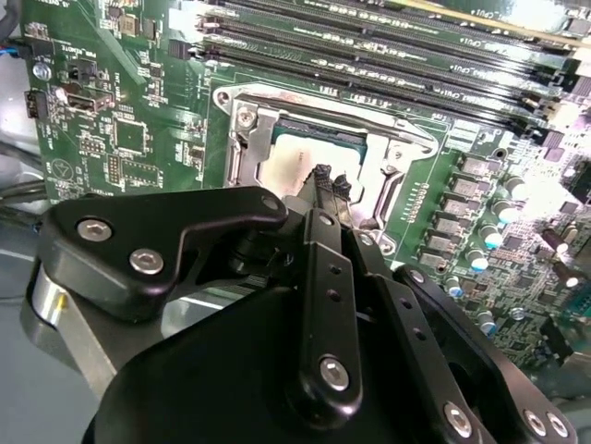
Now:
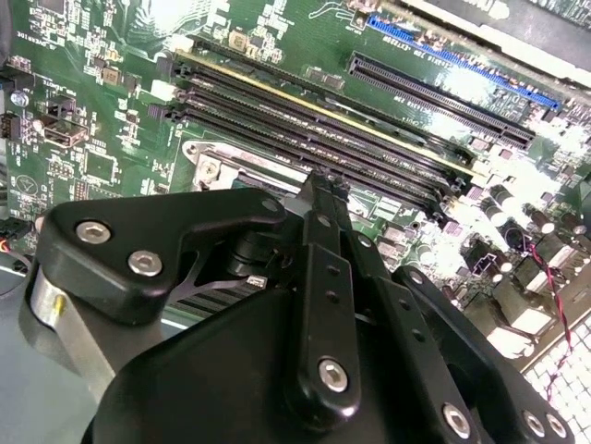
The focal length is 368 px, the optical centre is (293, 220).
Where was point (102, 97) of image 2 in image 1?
[122, 53]
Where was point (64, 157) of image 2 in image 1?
[93, 131]
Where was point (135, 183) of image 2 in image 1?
[168, 150]
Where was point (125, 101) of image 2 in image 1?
[146, 53]
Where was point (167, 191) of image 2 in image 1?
[203, 154]
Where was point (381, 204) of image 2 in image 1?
[454, 132]
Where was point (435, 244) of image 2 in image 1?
[528, 175]
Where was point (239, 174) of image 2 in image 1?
[280, 118]
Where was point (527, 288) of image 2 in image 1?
out of view
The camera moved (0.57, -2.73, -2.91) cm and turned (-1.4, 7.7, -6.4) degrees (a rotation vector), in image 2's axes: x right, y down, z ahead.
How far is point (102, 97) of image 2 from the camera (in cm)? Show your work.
Same point in image 1: (122, 53)
Lens distortion: small
Without the rotation = (122, 53) rotated by (1.4, -7.7, 6.4) degrees = (78, 7)
Shift in y = 7 - 97 = -90 px
Pixels from centre = 7 - 220 = -213 px
Depth = (focal length · move down - pixels from centre · move ahead) / shift = (368 · (-2.73) - (-213) · (-2.91)) / (-90) = (-1004.64 - 619.83) / (-90) = -1624.47 / (-90) = 18.0 cm
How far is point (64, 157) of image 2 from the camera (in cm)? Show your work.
Same point in image 1: (93, 131)
Lens distortion: small
Without the rotation = (93, 131) rotated by (1.4, -7.7, 6.4) degrees = (35, 86)
Shift in y = 86 - 157 = -71 px
Pixels from centre = 86 - 220 = -134 px
Depth = (focal length · move down - pixels from centre · move ahead) / shift = (368 · (-2.73) - (-134) · (-2.91)) / (-71) = (-1004.64 - 389.94) / (-71) = -1394.58 / (-71) = 19.6 cm
